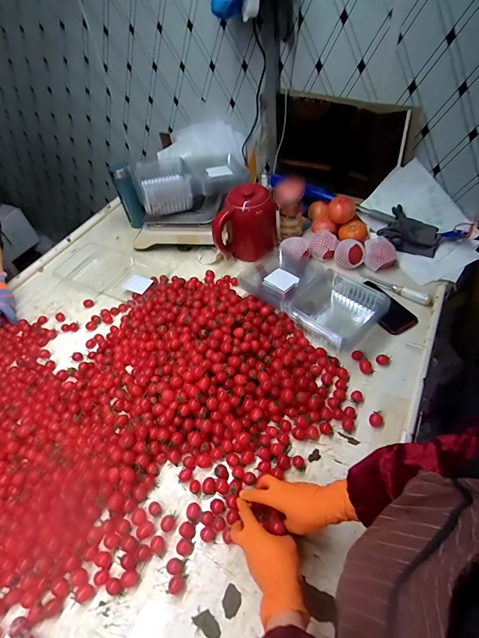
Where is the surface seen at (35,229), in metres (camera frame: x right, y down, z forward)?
(-1.362, -0.596, 2.258)

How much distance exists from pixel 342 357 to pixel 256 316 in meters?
0.222

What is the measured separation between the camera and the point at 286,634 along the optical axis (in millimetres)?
362

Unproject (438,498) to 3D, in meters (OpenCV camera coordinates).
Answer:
(0.172, 0.156, 0.293)

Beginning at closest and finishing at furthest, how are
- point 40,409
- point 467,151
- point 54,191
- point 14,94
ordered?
point 40,409, point 467,151, point 14,94, point 54,191

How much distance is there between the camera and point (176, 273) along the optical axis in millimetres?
1029

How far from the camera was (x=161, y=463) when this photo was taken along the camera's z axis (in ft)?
2.161

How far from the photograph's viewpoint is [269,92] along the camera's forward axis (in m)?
1.031

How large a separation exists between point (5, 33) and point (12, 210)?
3.317ft

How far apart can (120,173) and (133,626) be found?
1.118 m

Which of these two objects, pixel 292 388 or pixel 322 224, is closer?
pixel 292 388

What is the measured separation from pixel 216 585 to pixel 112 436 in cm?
33.5

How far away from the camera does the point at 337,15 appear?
2.902ft

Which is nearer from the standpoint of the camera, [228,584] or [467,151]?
[228,584]

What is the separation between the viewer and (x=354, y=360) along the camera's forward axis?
2.491ft

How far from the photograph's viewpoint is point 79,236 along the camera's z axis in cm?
120.0

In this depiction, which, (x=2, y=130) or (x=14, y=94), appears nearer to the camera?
(x=14, y=94)

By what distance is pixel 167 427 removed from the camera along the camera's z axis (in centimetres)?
67.0

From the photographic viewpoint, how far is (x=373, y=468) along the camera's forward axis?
45.8 centimetres

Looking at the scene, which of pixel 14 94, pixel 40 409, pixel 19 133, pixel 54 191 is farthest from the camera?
pixel 54 191

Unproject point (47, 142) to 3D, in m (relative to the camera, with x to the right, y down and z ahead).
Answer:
(-0.964, -0.889, 1.702)

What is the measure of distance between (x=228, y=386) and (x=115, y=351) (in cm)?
31.9

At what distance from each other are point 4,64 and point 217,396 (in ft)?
5.931
